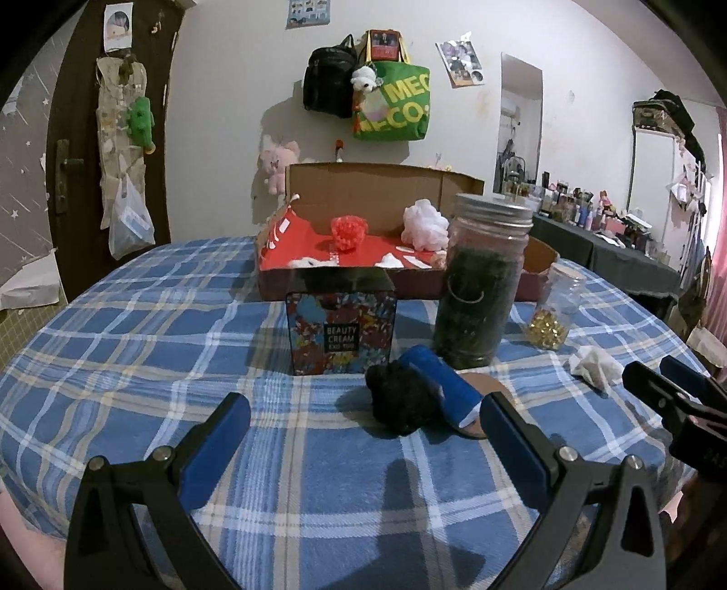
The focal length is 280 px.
**depth from camera for the cardboard box located at (364, 191)
Give it in m. No need to be exact. Number only.**
0.47

**Given the blue roll located at (443, 388) and the white pom-pom located at (425, 225), return the one farther from the camera.**
white pom-pom

**What's the distance to the red pom-pom located at (347, 232) from the camera position? Give it in m. No need to be exact. Number only.**
0.40

**Between the round brown coaster located at (494, 383) and the black pom-pom located at (400, 402), which is at greater depth?**
round brown coaster

